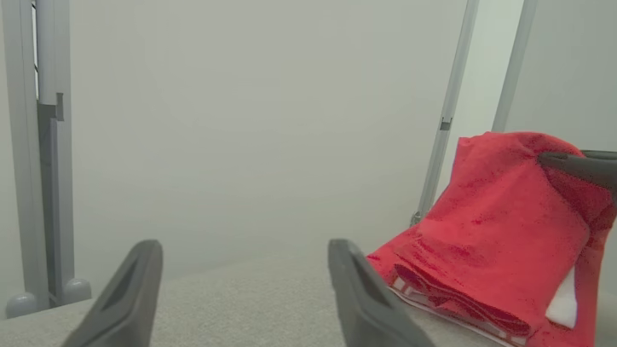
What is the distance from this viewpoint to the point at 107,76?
537 mm

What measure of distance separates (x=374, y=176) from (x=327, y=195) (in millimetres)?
156

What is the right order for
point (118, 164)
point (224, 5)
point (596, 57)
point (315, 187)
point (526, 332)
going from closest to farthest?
point (526, 332) → point (118, 164) → point (224, 5) → point (315, 187) → point (596, 57)

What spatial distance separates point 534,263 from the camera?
36.2cm

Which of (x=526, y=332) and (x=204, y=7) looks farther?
(x=204, y=7)

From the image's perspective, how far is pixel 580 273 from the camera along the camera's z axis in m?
0.358

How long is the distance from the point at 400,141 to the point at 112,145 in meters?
0.698

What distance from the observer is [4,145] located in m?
0.455

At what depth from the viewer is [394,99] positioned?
39.12 inches

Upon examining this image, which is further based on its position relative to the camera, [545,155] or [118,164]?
[118,164]

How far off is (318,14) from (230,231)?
0.416 metres

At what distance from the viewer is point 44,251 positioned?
51.7cm

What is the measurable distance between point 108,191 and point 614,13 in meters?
1.038

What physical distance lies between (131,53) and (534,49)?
0.910 metres

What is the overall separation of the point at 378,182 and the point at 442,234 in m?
0.636

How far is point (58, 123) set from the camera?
502 millimetres

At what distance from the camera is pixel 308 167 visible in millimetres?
849

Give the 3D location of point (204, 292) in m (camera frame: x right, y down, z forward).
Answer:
(-0.088, 0.102, 0.342)

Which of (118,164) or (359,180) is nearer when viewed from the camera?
(118,164)

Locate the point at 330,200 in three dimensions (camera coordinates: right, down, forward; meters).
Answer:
(0.045, 0.060, 0.921)

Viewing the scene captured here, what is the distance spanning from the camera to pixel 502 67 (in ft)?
3.604

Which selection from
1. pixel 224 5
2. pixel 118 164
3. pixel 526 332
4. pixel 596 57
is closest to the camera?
pixel 526 332

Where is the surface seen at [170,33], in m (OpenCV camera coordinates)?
(-0.193, -0.196, 0.590)
